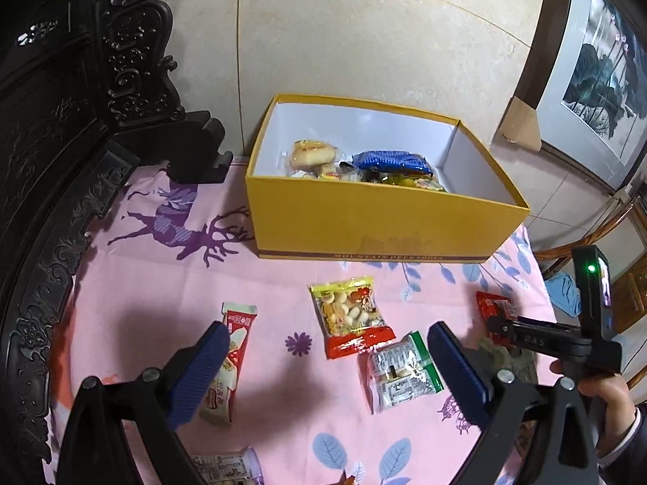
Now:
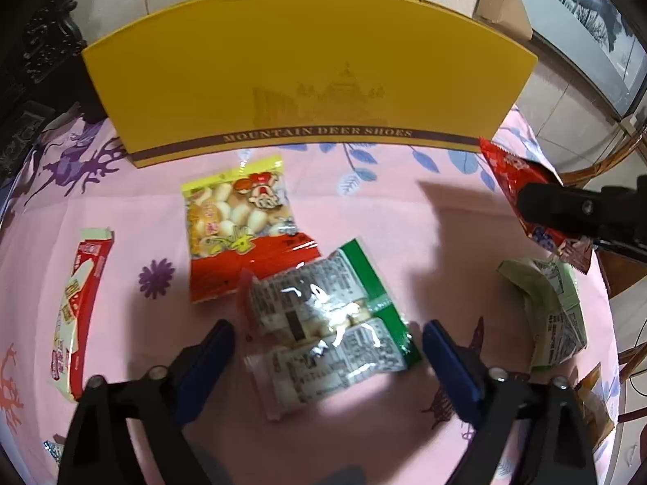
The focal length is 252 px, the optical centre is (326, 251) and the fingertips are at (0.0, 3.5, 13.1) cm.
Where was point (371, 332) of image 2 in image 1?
[423, 375]
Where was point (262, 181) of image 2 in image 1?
[365, 294]
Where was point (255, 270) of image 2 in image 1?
[365, 344]
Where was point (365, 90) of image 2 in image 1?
[423, 240]
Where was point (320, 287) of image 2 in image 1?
[404, 355]
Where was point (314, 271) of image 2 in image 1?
[402, 348]
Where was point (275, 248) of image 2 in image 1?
[375, 333]
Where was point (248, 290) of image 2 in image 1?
[373, 355]
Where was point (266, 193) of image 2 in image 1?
[368, 302]
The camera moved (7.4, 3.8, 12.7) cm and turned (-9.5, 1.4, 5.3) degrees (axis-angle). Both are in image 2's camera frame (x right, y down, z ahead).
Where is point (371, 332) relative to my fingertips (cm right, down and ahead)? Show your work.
Match in image 1: (423, 375)
Lens distortion: too large to triangulate
Depth by eye ≈ 10.6 cm
Right of the camera ≈ 2.0 cm
Down from the camera ≈ 3.6 cm
From the fingertips = (right, down, depth) − fingertips = (2.0, 3.6, 10.6) − (0.0, 3.5, 13.1) = (2.0, 0.1, -2.5) cm
Between the fingers? yes
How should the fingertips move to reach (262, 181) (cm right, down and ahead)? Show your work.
Match in image 1: (365, 294)
Lens distortion: small
Corrected for the turn = (365, 294) rotated by (9.5, -1.4, -5.3) degrees = (360, 248)
Shift in x = 360 − 262 = 98 px
Pixels from centre = 360 − 326 = 34 px
Depth = (focal length × move right − pixels from centre × move ahead) ÷ shift = (252 × 7.4 − 34 × 12.7) ÷ 98 = (1864.8 − 431.8) ÷ 98 = 1433 ÷ 98 = 14.6 cm
Right of the camera ≈ -3.9 cm
Down from the camera ≈ -4.3 cm
From the fingertips = (right, down, depth) − fingertips = (-3.9, -4.3, 14.6) − (0.0, 3.5, 13.1) = (-3.9, -7.8, 1.5) cm
Between the fingers? no
